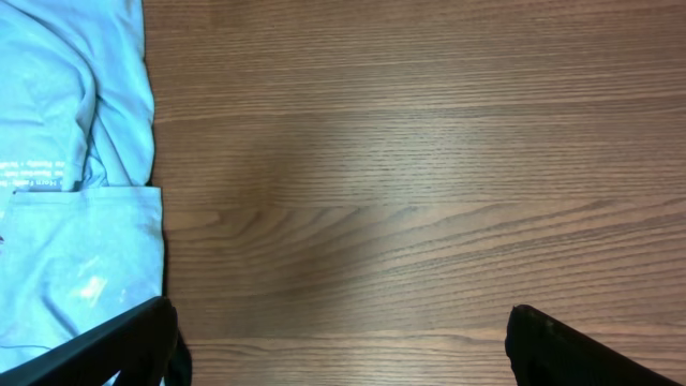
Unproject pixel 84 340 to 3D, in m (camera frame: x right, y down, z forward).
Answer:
(-0.051, 0.029, 0.067)

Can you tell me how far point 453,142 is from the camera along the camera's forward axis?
0.330m

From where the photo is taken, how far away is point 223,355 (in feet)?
1.097

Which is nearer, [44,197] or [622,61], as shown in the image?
[44,197]

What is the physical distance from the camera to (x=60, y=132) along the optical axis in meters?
0.293

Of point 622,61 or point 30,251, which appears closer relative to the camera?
point 30,251

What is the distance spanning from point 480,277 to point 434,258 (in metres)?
0.048

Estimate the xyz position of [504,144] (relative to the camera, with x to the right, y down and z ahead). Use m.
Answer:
(0.152, -0.047, 0.330)

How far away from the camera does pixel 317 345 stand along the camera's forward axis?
0.335m

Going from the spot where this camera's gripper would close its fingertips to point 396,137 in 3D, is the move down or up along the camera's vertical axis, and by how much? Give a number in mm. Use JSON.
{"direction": "up", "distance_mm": 87}

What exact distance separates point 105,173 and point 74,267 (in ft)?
0.282

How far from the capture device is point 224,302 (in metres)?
0.333

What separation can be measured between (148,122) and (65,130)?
63mm

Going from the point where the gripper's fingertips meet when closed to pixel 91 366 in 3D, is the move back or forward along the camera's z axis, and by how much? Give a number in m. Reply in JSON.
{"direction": "back", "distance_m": 0.030}

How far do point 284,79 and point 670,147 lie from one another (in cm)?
37.4

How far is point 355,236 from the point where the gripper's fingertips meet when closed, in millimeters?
237

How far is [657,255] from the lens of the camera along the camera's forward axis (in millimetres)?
332

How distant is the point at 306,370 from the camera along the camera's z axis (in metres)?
0.335

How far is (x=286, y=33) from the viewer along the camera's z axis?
1.074 feet

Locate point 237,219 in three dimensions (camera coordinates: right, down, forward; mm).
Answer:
(-102, 24, 331)

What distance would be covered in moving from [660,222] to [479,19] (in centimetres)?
26.1

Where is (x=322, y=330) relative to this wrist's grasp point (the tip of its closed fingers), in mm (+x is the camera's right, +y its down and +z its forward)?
(-21, 98, 239)

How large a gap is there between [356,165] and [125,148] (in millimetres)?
210

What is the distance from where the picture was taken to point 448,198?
33.1cm

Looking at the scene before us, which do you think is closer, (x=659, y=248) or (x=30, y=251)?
(x=30, y=251)
